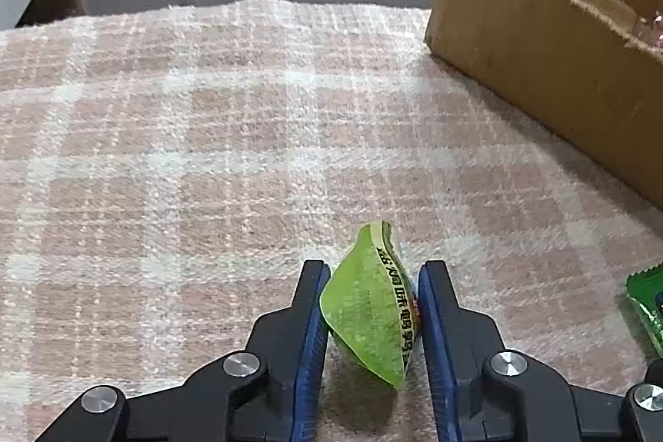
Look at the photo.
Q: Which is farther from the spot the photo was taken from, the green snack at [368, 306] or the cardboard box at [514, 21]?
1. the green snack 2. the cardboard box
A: 2
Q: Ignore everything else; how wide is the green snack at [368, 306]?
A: 1.9 cm
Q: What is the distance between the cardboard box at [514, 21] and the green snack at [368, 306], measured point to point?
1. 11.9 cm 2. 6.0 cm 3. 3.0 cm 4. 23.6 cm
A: 1
